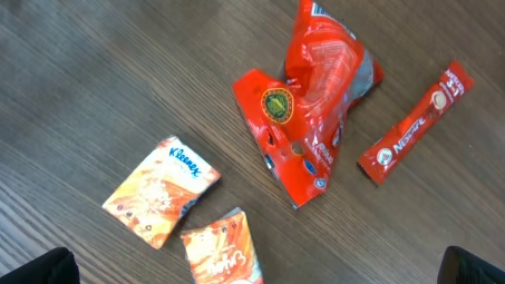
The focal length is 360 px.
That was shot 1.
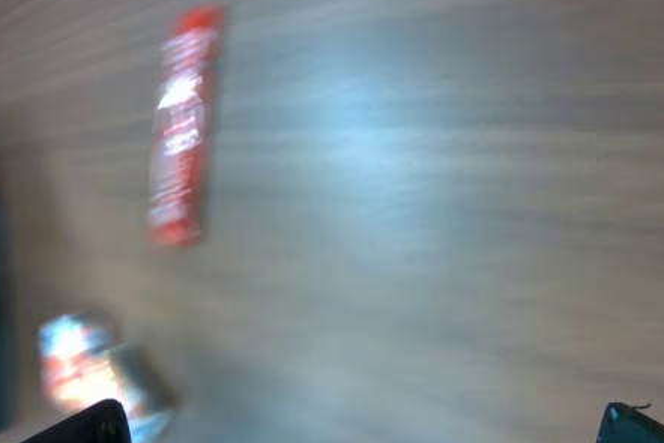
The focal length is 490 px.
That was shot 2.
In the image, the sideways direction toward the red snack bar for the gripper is left.
